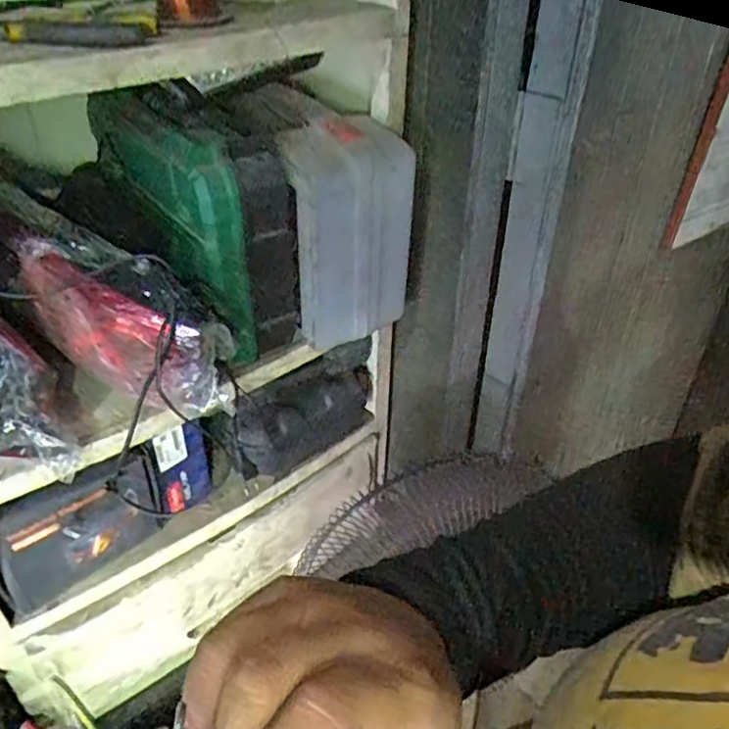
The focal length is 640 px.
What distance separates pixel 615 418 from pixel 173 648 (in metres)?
0.875

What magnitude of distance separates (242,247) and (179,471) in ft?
1.096

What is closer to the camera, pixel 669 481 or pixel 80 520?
pixel 669 481

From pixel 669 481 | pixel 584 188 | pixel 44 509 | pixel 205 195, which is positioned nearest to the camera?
pixel 669 481

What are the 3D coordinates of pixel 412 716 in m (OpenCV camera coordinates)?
(0.014, 0.105, 0.191)

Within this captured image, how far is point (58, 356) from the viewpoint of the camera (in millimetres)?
716

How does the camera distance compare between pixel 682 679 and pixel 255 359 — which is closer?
pixel 682 679

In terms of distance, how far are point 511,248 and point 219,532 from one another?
55.2 centimetres

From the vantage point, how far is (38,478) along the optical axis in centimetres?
65.0

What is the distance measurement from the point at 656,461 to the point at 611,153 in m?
0.587

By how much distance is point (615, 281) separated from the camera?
100.1 cm

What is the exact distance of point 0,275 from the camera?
63.0 cm

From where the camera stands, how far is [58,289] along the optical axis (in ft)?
2.015

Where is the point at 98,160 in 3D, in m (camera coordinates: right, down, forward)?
(-0.352, -0.270, 0.849)

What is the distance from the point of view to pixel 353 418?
3.309 feet

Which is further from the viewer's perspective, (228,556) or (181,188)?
(228,556)

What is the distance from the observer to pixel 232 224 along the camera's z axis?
655mm

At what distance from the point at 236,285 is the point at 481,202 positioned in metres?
0.310

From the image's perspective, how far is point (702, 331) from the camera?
1.264 meters

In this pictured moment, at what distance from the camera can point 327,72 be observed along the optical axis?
0.787 m

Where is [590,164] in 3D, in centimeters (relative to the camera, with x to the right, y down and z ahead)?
(25.8, -22.9, 73.4)

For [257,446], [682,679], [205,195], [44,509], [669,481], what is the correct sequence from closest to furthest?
[682,679] → [669,481] → [205,195] → [44,509] → [257,446]

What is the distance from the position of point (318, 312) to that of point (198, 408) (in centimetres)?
20.2
